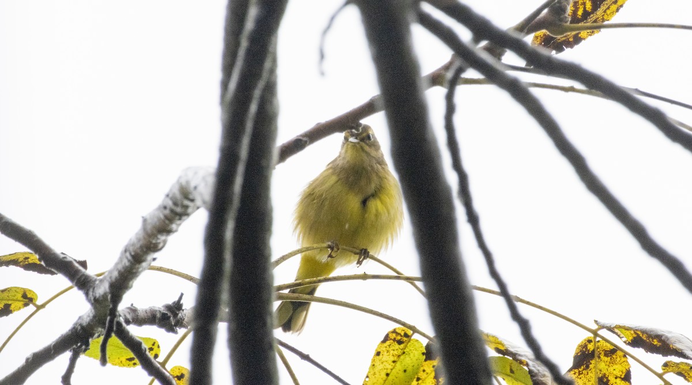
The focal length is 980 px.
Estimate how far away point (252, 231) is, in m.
0.390
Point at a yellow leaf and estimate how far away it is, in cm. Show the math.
Position in the image: (121, 351)
Edges: (84, 353), (160, 351)
Apparent size = sqrt((160 - 84)**2 + (353 - 351)**2) = 76 px
Physical size ~ 4.2 cm
Depth = focal length * physical size / apparent size = 980 * 4.2 / 76 = 54.2 cm
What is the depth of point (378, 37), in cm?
37.0
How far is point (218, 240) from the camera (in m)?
0.370
